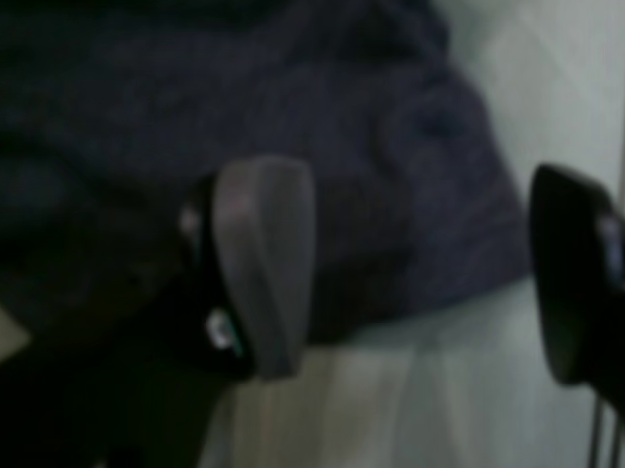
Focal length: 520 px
Operator: If I'm looking through this camera, how far away is the spot at pixel [280, 12] (mm)? Just the number.
Robot: 189
Operator: I'd like to know the distance between the spot at pixel [280, 12] and the spot at pixel [439, 237]. I need it in mm. Just the number.
Robot: 97
Operator: What distance separates the spot at pixel [253, 119] from the camera (mm)? Just the number.
Robot: 181
Operator: Depth reading at the spot at pixel [344, 60] (mm)? Just the number.
Robot: 179
Operator: Who's closer to the camera, the spot at pixel [85, 254] or the spot at pixel [439, 237]?
Robot: spot at pixel [439, 237]
Operator: If I'm looking through this camera, how far away is the spot at pixel [332, 453] (mm)? Just the number.
Robot: 176
